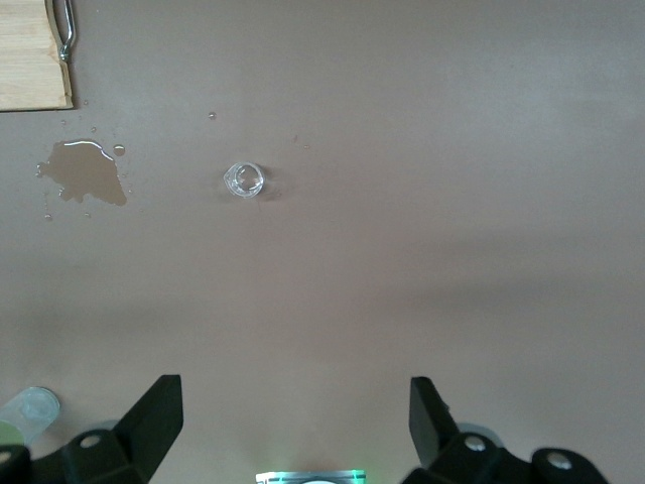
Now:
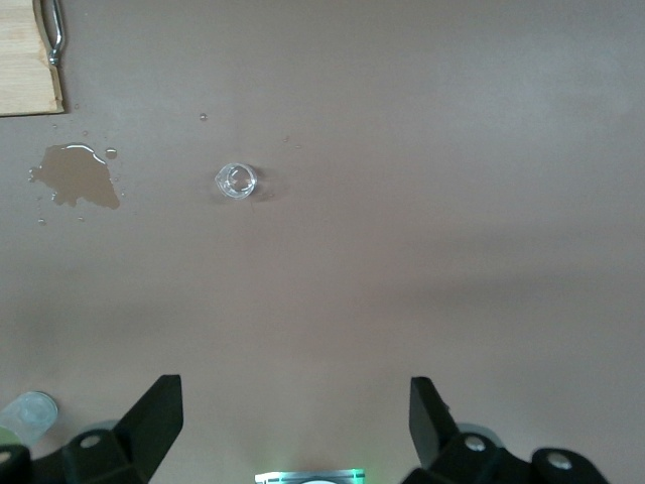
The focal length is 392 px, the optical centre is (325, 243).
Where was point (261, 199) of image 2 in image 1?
[268, 198]
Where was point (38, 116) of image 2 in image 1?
[47, 111]
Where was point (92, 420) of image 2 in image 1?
[93, 419]
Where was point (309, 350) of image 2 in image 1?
[313, 350]
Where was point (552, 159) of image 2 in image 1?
[559, 164]
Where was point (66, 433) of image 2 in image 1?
[67, 429]
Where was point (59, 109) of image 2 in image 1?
[69, 105]
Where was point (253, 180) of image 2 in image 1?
[261, 180]
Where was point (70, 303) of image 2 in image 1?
[74, 298]
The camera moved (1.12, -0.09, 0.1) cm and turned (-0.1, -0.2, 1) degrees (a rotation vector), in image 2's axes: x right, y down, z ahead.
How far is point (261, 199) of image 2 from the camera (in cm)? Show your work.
Same point in image 1: (268, 198)
Lens distortion: small
With the camera's turn undone = (268, 198) rotated by (0.1, 0.2, -1) degrees = (269, 198)
Disparity in x = 269 - 261 = 8 px, too small to triangulate
Depth: about 58.5 cm
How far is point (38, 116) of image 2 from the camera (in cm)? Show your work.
Same point in image 1: (47, 111)
Lens distortion: small
With the camera's turn undone = (47, 111) rotated by (0.1, 0.2, -1) degrees = (47, 115)
Disparity in x = 47 - 38 = 9 px, too small to triangulate
Depth: about 55.1 cm
